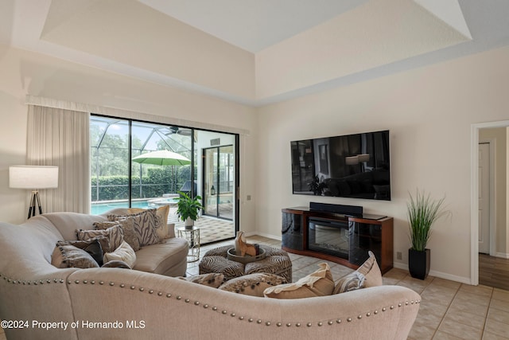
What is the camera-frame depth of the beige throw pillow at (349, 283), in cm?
123.3
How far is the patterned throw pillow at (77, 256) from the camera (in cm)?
170.2
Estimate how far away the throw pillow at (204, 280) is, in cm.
136.0
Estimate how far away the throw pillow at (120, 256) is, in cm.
235.8
